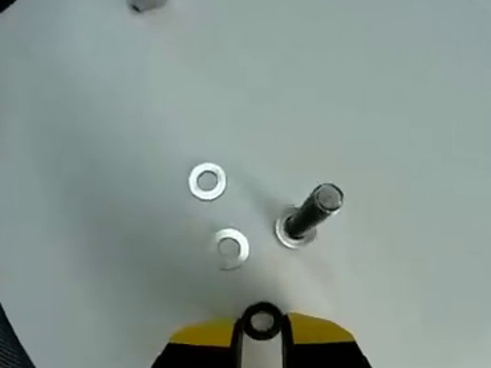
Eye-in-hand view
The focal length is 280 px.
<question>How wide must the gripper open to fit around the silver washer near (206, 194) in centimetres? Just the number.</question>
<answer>1.9</answer>
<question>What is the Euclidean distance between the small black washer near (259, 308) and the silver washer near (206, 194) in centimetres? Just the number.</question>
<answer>6.1</answer>
